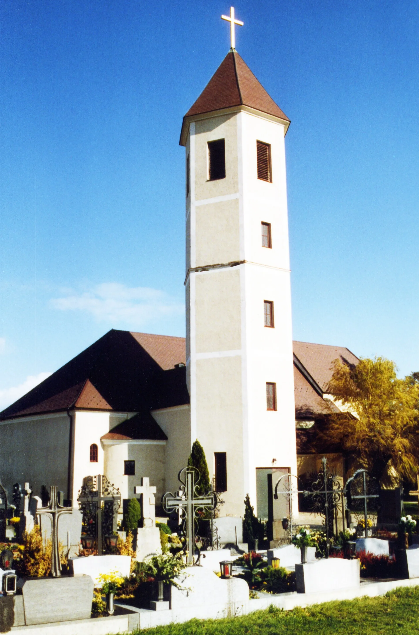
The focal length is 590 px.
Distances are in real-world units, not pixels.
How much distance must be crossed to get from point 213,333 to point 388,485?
13752 mm

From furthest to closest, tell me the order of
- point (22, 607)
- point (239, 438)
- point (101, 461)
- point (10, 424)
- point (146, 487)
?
point (10, 424), point (101, 461), point (239, 438), point (146, 487), point (22, 607)

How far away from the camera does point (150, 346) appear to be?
33.7 meters

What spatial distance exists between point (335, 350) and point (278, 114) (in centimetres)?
1724

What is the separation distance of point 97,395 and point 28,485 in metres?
7.04

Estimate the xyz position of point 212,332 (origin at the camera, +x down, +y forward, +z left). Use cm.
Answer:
(61, 2455, -11)

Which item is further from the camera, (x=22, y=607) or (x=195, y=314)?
(x=195, y=314)

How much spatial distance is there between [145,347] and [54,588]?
24474 millimetres

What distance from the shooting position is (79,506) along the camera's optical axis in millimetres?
17843

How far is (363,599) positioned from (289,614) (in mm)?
1877

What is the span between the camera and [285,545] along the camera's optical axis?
15.0 m

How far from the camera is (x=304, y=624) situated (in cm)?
981

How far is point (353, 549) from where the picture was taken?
43.9ft

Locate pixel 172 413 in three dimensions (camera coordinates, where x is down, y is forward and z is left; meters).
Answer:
(4.53, 27.66, 1.75)

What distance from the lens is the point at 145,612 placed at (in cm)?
982

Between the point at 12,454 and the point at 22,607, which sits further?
the point at 12,454

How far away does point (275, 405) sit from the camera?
2431cm

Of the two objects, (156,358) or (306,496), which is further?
(156,358)

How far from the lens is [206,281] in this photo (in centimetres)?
2505

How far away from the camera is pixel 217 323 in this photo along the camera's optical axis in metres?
24.5

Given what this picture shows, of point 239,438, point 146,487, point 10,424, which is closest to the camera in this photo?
point 146,487

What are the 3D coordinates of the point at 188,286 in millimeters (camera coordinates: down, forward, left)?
(-1384, 25892, 931)

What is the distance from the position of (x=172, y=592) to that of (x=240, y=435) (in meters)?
13.3
